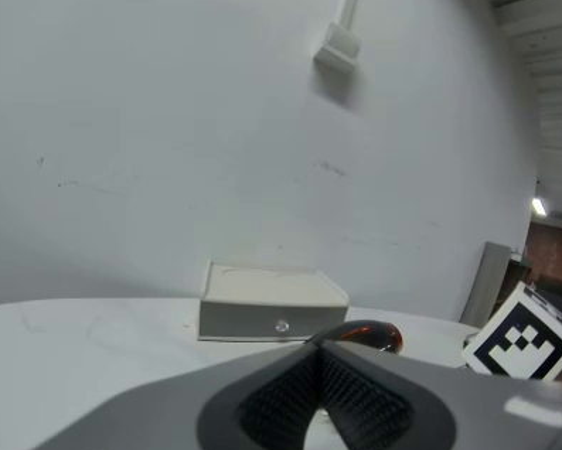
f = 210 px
### Give an estimate of the distance between pixel column 381, row 234 and the point seen at column 365, row 334. (Unit: cm)
37.1

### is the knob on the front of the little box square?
No, the knob is round.

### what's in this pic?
A gripper's dark ridged fingers are over a white surface, with a shiny dark rounded object and a small box with a round knob just beyond them.

### I need to know if pixel column 264, row 198 is closer than 20 centimetres to the camera. Return a boolean.
false

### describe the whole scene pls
A wrist or gripper camera looks across a white tabletop toward a plain, slightly scuffed white wall. A small box with a grey front and a knob sits on the table near a glossy dark and reddish-brown object, with the gripper's fingers in the foreground. On the right there's a black-and-white square marker, and a light is visible in the background.

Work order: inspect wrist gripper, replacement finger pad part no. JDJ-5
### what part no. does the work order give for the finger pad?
The finger pad part number is JDJ-5.

